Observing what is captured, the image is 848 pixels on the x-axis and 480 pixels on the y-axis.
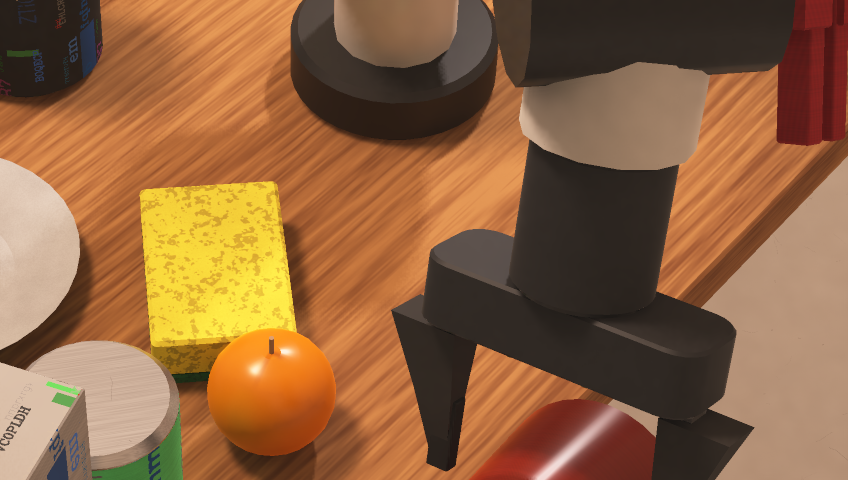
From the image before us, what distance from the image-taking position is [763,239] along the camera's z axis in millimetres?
1352

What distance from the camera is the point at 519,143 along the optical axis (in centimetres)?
136.2

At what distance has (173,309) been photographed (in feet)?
4.014

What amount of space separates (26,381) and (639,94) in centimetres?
27.9

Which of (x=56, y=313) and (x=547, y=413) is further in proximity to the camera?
(x=56, y=313)

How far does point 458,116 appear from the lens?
135.8 cm

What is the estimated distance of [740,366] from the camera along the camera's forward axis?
2.303 metres

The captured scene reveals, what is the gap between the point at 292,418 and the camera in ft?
3.824

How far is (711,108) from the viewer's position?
1388 mm

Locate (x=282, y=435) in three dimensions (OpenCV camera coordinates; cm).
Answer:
(-6.7, 9.2, 116.9)

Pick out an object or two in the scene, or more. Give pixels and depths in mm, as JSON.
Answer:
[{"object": "sponge", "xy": [212, 271], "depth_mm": 1243}]

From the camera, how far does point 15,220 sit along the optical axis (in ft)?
4.238

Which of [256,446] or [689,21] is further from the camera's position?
[256,446]

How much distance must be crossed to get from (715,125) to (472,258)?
431 mm

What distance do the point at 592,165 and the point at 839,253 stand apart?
153.6 centimetres

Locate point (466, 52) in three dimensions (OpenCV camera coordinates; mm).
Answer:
(23, -103, 1360)

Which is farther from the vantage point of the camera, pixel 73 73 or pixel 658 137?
pixel 73 73

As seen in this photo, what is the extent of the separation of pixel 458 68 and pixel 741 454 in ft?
3.157
